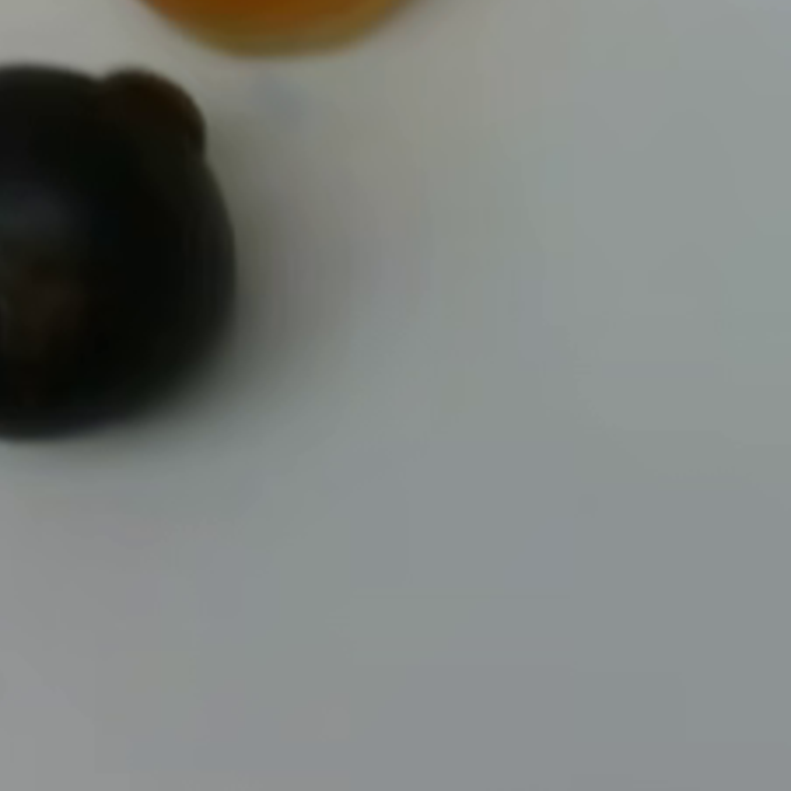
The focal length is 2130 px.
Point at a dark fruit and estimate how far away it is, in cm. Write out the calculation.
Pixel: (33, 236)
Opposite edges: (33, 68), (33, 435)
Size in pixels = 435 - 68 = 367 px
Real size ≈ 6.0 cm
Depth = focal length × real size / size in pixels = 2130 × 6.0 / 367 = 34.8 cm
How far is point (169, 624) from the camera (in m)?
0.36
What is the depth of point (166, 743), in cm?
35.1
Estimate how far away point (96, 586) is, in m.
0.36
